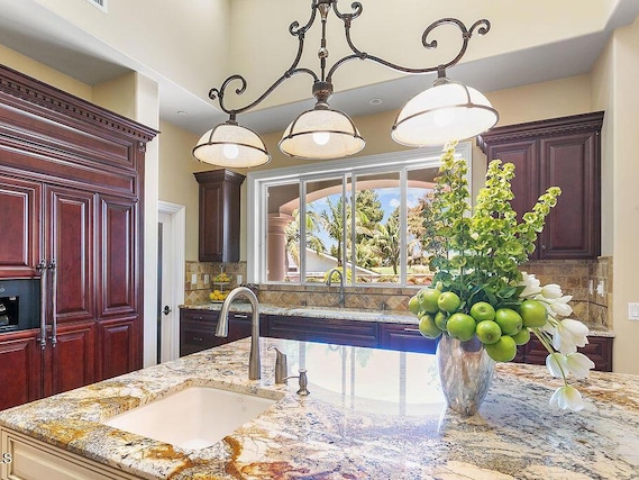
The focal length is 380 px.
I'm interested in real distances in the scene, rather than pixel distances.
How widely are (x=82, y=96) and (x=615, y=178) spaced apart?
4.43 meters

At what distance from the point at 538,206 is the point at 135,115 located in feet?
10.9

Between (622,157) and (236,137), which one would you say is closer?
(236,137)

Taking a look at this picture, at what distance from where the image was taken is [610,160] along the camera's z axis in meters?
2.70

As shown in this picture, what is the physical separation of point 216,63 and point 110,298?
2626 mm

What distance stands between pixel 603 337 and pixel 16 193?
4.01m

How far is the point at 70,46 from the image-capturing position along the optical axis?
113 inches

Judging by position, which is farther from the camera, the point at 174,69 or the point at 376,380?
the point at 174,69

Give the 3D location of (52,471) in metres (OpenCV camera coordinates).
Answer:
(-0.75, 0.65, 1.05)

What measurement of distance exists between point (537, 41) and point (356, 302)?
2.88 m

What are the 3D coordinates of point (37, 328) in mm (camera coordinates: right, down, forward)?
(-1857, 584, 2473)

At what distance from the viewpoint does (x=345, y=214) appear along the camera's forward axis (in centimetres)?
440

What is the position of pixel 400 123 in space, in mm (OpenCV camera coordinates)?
(339, -491, 1576)

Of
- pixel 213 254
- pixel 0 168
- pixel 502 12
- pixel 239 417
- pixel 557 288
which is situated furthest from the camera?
pixel 213 254

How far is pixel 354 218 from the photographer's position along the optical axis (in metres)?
4.34

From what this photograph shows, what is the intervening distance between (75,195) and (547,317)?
2.99 meters

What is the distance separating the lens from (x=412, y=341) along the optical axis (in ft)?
10.6

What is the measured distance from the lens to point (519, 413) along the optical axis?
3.76 feet

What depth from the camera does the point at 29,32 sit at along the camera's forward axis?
8.82 feet

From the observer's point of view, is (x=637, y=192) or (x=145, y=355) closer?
(x=637, y=192)

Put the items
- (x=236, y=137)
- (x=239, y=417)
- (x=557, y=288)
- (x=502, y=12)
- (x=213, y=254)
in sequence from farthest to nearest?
(x=213, y=254) → (x=502, y=12) → (x=236, y=137) → (x=239, y=417) → (x=557, y=288)

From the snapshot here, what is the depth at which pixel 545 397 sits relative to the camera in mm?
1277

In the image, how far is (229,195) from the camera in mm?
4693
